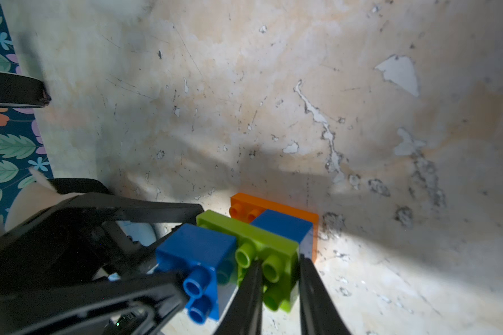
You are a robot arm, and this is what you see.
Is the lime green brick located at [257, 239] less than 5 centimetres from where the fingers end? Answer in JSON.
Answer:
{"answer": true}
